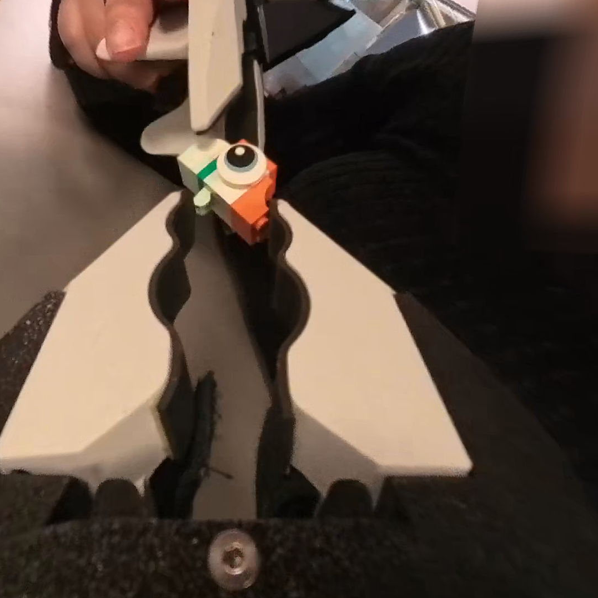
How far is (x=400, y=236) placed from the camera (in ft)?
0.906

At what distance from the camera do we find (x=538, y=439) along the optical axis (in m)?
0.076

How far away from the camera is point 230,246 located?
1.151ft

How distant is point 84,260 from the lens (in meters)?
0.195

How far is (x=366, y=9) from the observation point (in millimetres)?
4683

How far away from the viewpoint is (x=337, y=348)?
0.085 m

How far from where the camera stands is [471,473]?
7.0 cm

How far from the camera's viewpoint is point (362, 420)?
0.243ft

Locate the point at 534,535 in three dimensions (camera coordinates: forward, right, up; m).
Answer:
(0.065, 0.028, -0.028)

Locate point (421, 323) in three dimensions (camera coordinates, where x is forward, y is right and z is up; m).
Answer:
(0.093, 0.023, -0.004)

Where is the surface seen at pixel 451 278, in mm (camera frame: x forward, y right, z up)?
(262, 80, 14)

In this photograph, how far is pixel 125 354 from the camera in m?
0.077
